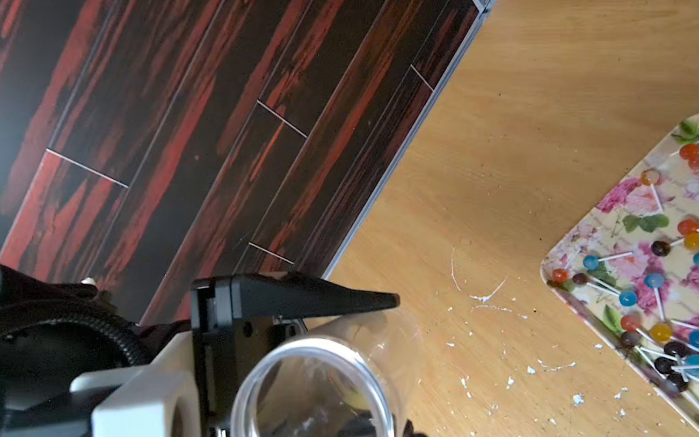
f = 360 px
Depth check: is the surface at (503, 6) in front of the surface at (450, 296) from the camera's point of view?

No

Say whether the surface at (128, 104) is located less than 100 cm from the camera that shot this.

Yes

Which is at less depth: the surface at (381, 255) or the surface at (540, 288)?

The surface at (540, 288)

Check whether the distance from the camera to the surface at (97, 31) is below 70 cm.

Yes

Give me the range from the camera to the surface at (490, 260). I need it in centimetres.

47.9 cm

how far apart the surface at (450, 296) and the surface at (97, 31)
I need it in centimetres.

60.5 cm

